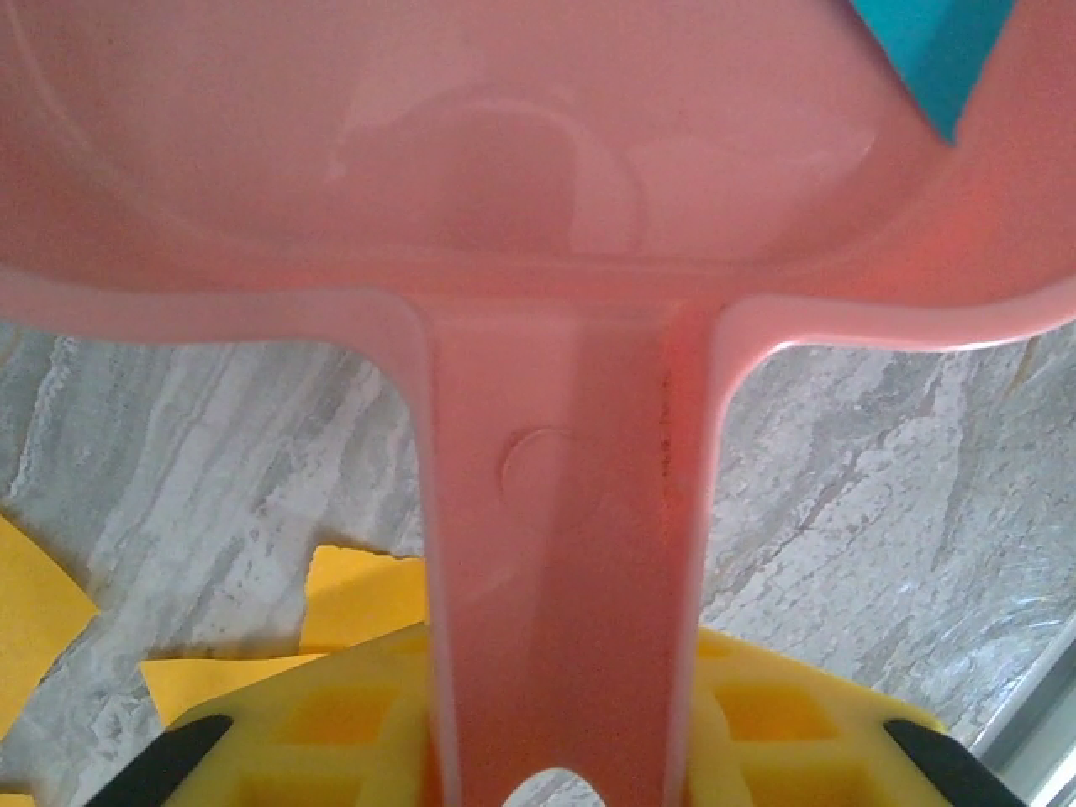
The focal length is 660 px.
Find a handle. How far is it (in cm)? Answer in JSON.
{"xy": [565, 421], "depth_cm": 5.6}
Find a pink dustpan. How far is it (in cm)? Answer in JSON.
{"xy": [565, 210], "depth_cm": 9.4}
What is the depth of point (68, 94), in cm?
8.1
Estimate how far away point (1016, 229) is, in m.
0.073
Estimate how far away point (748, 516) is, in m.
0.139
